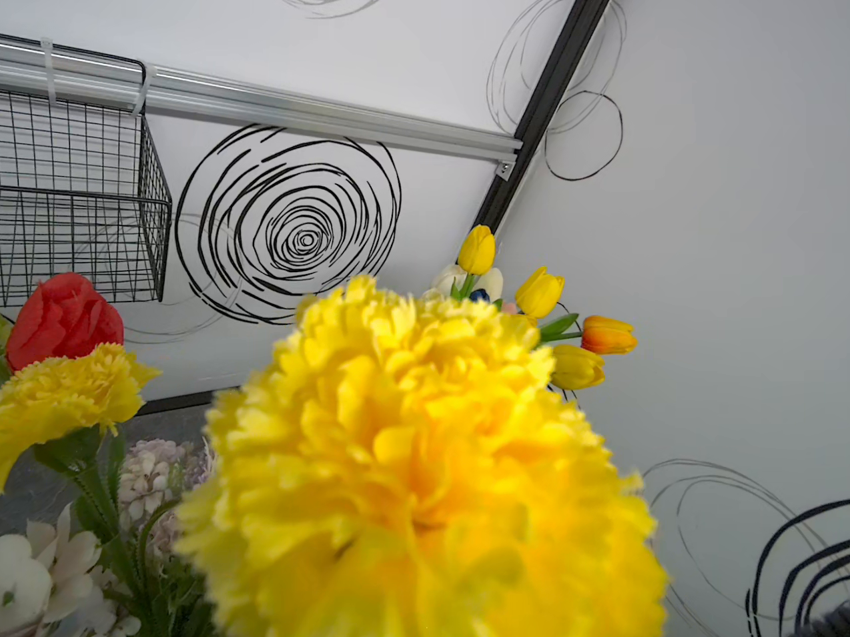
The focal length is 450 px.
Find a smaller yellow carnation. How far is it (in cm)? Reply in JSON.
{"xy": [63, 395], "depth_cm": 17.7}
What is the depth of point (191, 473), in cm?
25.8
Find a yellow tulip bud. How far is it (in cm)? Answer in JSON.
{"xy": [477, 254], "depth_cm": 43.2}
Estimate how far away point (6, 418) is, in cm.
17.1
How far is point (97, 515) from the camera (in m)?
0.203
